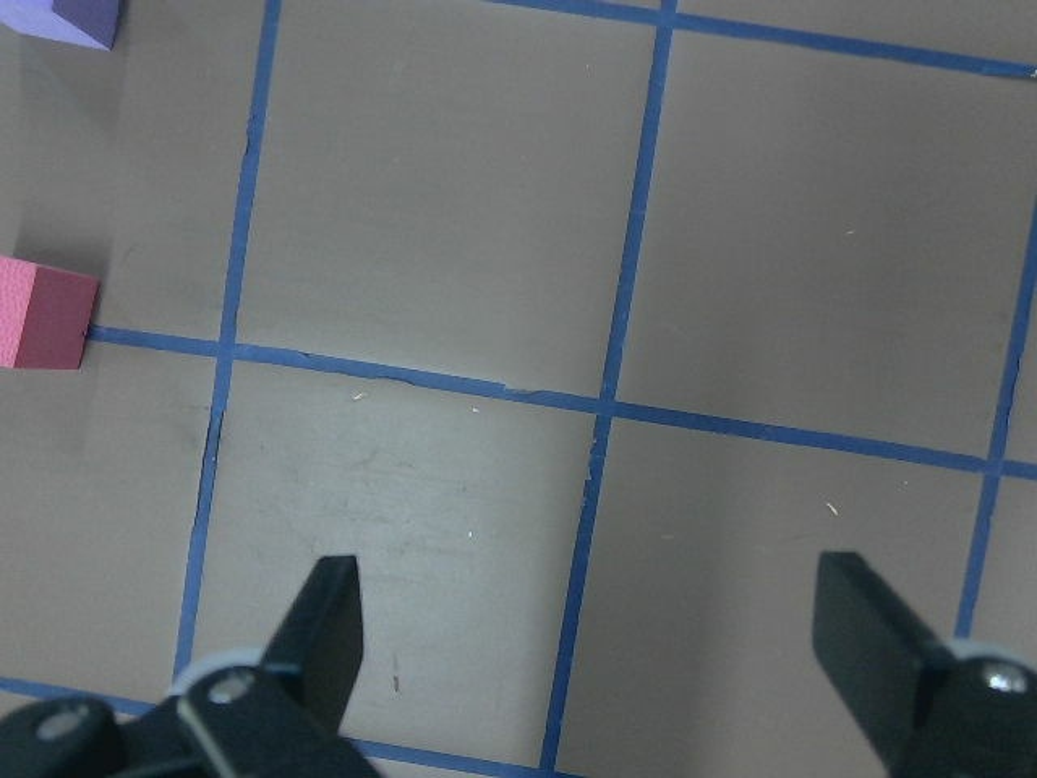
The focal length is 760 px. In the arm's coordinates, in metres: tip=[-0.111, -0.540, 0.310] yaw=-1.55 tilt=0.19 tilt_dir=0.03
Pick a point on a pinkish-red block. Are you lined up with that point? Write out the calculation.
Pinkish-red block: at (44, 300)
Going straight down, the gripper lands at: (564, 439)
Offset right in the picture: about -0.295 m
Offset up in the picture: about 0.086 m
Picture right, in the arm's axes = (cos(yaw), sin(yaw)) = (cos(-1.55), sin(-1.55)) = (0.021, -1.000)
Picture up, in the arm's axes = (-sin(yaw), cos(yaw)) = (1.000, 0.021)
Move = offset right * picture right + offset up * picture up = -0.295 * (0.021, -1.000) + 0.086 * (1.000, 0.021) = (0.080, 0.297) m
New position = tip + move = (-0.111, -0.540) + (0.080, 0.297) = (-0.031, -0.243) m
Length of the move = sqrt(0.080^2 + 0.297^2) = 0.308 m
Lined up (within 0.02 m)? 0.308 >= 0.02, so no
